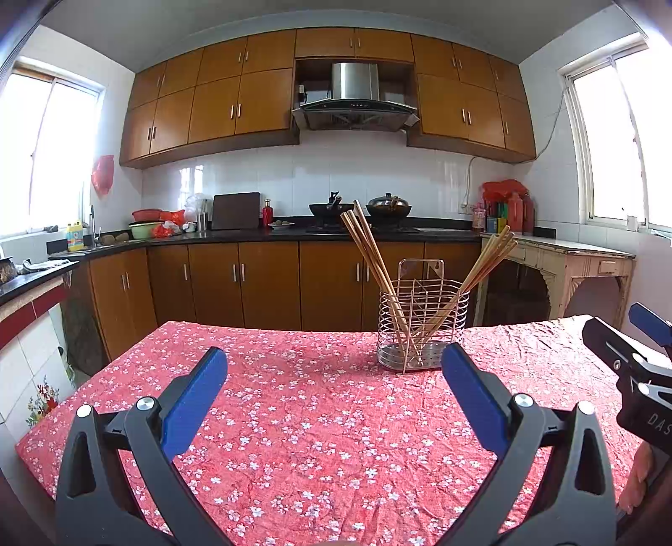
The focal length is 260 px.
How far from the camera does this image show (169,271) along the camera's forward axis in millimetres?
1538

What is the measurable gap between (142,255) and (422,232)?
1974 millimetres

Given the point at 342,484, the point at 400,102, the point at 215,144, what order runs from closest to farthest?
the point at 342,484, the point at 215,144, the point at 400,102

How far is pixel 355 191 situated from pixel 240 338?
1.731 metres

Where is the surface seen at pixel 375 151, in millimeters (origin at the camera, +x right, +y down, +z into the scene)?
(323, -983, 1927)

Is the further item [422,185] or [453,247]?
[422,185]

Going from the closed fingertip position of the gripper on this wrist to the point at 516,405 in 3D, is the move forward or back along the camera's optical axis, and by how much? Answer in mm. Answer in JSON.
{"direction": "back", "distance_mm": 71}

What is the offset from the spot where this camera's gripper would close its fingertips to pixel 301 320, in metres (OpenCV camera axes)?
(-0.215, 0.266, 1.481)

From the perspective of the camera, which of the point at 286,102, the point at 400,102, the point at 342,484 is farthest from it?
the point at 400,102

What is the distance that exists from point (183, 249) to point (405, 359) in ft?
5.300

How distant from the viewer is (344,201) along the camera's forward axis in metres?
2.007

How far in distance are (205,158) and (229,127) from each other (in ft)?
1.865

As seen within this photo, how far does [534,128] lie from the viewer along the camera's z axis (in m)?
1.477

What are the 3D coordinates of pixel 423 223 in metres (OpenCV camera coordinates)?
(0.732, -0.411, 2.032)

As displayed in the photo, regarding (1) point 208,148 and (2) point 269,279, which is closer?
(2) point 269,279

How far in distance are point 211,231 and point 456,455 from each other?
6.853 ft

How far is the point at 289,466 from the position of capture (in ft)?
0.675

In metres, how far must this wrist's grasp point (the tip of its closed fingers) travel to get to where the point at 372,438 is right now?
0.198

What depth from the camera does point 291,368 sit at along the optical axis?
0.393 metres

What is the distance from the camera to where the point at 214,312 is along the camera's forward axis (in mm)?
1597

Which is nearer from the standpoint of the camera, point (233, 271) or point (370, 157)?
point (233, 271)

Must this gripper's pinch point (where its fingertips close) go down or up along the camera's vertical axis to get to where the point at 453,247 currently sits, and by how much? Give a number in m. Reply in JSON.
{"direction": "up", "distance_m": 0.198}

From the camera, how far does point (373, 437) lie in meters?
0.250

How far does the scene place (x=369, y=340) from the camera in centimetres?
49.5

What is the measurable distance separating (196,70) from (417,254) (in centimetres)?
225.6

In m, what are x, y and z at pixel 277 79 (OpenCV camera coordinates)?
(-0.418, -1.397, 1.452)

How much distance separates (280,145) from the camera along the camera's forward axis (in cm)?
190.4
